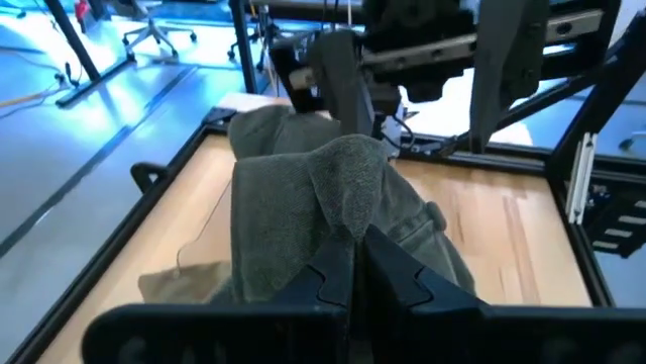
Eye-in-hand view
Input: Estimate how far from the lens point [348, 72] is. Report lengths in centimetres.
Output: 17.9 cm
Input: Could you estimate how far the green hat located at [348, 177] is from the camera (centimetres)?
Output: 11.7 cm
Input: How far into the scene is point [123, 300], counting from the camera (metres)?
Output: 0.469 m
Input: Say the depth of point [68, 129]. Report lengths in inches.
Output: 88.4 in
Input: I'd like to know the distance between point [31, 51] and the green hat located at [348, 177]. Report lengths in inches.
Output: 171.5 in
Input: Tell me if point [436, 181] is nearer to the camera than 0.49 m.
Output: no
